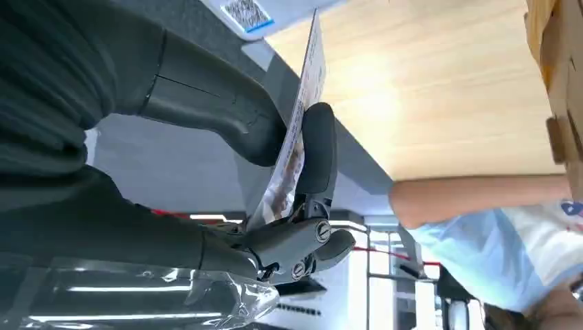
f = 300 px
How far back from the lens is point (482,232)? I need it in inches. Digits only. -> 22.2
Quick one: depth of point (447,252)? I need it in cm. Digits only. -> 58.1
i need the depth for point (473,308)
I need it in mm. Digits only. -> 1469
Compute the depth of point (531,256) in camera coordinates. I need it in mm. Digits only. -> 581
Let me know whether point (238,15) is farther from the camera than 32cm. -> No
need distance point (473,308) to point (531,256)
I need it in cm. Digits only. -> 112.0
